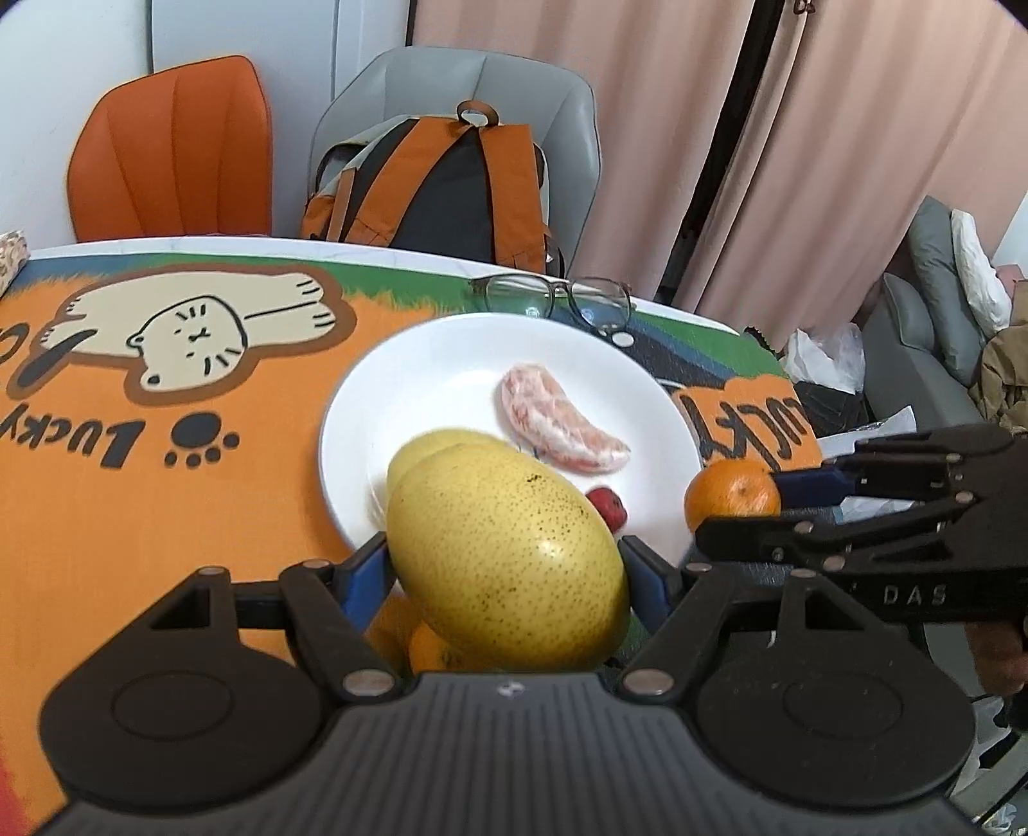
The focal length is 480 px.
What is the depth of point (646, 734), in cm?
4.9
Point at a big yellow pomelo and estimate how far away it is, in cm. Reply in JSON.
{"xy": [505, 558], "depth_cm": 10.8}
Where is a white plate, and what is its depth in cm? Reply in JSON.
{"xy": [434, 375], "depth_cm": 28.8}
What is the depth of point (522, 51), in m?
1.034
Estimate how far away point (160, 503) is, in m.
0.223
